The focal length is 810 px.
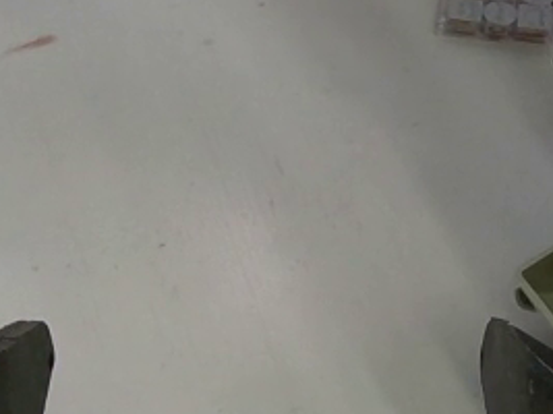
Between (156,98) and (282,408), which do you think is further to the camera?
(156,98)

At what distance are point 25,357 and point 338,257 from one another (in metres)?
0.289

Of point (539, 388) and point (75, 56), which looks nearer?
point (539, 388)

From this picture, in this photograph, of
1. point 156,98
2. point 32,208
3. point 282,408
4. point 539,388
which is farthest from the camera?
point 156,98

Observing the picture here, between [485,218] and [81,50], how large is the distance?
0.263 meters

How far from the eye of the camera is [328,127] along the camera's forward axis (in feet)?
1.521

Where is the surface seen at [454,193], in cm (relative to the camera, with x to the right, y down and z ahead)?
(9.6, -0.7, 43.5)

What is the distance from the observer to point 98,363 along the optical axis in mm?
392

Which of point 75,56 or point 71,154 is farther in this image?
point 75,56

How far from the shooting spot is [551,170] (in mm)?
441

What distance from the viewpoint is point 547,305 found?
331 millimetres

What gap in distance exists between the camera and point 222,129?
0.467 meters

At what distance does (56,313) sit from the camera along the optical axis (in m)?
0.409

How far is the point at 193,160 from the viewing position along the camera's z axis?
0.456 metres

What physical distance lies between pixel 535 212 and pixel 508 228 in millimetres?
18

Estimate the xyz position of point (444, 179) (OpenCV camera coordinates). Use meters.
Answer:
(0.091, -0.015, 0.441)

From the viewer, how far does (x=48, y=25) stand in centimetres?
51.9

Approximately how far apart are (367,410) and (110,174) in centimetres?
19.3

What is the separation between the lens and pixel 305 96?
0.477m

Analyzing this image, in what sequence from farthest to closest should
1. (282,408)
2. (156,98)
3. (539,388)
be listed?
1. (156,98)
2. (282,408)
3. (539,388)

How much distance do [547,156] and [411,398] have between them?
163 mm

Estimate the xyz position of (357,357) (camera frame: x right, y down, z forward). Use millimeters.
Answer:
(39, 73, 387)

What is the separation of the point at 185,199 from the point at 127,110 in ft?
0.242
